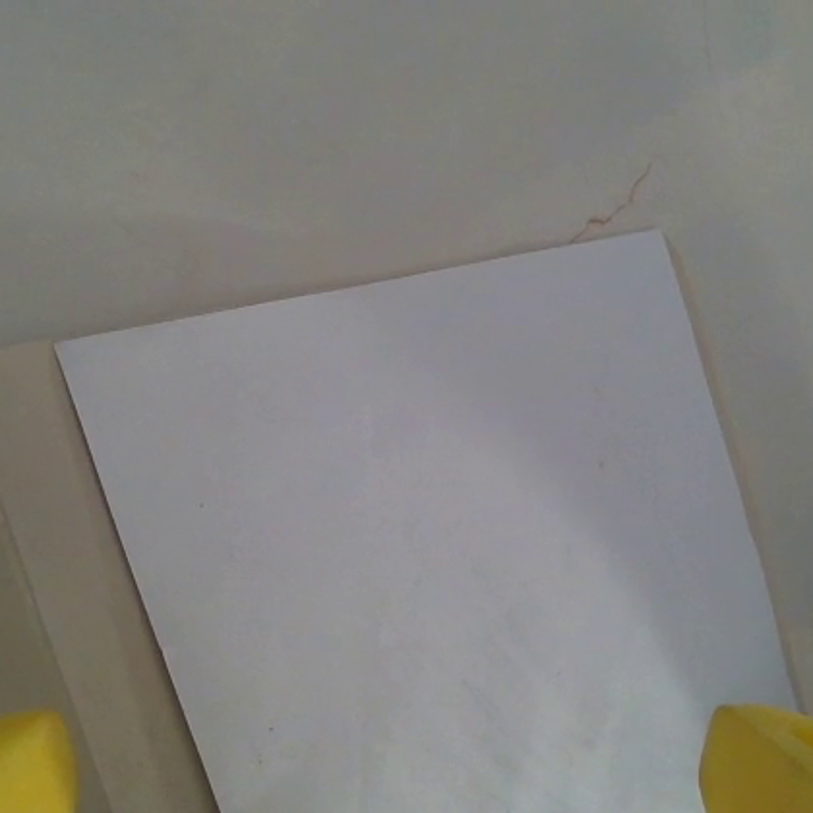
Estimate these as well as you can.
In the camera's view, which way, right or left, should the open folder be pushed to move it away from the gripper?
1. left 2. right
1
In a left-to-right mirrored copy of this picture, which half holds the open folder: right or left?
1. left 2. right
2
